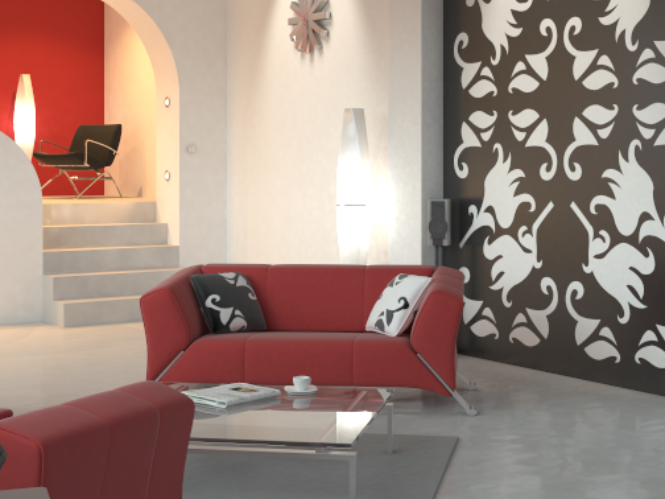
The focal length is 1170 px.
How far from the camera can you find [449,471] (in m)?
5.23

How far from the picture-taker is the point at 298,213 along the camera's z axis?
33.3 ft

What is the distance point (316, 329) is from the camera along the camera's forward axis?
7.03 m

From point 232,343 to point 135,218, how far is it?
5050 mm

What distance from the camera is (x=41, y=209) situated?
10.3 metres

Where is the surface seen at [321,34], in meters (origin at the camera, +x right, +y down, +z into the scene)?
(-0.09, -1.78, 9.64)

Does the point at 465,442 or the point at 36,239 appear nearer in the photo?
the point at 465,442

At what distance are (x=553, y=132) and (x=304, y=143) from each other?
3.05 m

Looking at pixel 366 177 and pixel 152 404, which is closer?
pixel 152 404

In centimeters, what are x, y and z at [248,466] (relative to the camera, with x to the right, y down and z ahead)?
(-37, 96, 531)

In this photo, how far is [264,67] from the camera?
1056cm

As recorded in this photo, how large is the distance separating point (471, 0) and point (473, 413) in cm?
317

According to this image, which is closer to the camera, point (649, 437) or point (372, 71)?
point (649, 437)

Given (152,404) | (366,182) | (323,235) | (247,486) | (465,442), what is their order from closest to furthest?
(152,404), (247,486), (465,442), (366,182), (323,235)

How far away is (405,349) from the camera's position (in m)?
6.37

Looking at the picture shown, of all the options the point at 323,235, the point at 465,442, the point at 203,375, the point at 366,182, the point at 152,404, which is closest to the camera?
the point at 152,404

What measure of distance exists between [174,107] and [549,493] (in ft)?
22.8

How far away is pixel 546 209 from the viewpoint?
7591 millimetres

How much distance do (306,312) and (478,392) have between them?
113 cm

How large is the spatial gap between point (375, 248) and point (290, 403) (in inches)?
159

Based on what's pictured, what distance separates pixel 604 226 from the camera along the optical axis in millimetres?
7171

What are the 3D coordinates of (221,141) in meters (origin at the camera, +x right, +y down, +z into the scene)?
(-1.06, -1.03, 11.17)

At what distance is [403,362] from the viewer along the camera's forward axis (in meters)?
6.36
